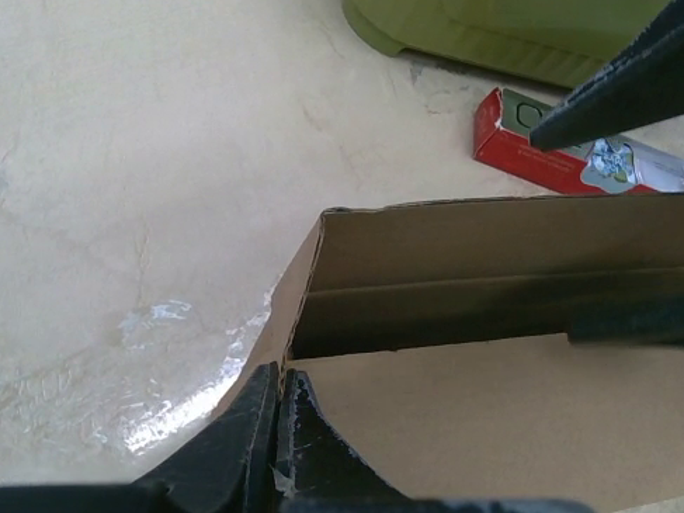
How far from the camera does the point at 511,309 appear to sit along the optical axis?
0.187 m

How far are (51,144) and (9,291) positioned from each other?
106 millimetres

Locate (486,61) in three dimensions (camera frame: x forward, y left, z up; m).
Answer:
(0.486, -0.124, 0.167)

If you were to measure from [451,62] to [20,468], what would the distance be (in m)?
0.461

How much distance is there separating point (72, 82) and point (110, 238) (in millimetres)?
123

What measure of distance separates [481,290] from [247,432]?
3.98 inches

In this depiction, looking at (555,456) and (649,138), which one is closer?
(555,456)

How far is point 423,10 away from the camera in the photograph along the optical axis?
17.07 inches

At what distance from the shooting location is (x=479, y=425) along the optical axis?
0.165 metres

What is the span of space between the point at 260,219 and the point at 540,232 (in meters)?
0.259

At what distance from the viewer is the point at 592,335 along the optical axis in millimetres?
158

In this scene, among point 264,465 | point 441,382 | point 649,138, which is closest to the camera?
point 264,465

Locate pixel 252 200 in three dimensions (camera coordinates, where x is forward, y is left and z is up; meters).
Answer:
(0.388, 0.064, 0.039)

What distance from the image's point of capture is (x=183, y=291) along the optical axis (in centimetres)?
34.5

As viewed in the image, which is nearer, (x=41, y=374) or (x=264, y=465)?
(x=264, y=465)

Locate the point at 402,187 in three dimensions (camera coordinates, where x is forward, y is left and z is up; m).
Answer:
(0.437, -0.047, 0.053)

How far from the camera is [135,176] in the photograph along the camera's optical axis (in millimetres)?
366

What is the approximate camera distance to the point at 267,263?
1.221 feet

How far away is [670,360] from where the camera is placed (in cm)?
18.6

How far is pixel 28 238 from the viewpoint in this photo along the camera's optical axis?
327 millimetres

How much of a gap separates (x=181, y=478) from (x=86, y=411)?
10.34 inches

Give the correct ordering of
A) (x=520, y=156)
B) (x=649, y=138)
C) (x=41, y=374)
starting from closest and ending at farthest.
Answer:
(x=41, y=374), (x=520, y=156), (x=649, y=138)

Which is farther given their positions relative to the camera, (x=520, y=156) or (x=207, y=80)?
(x=520, y=156)
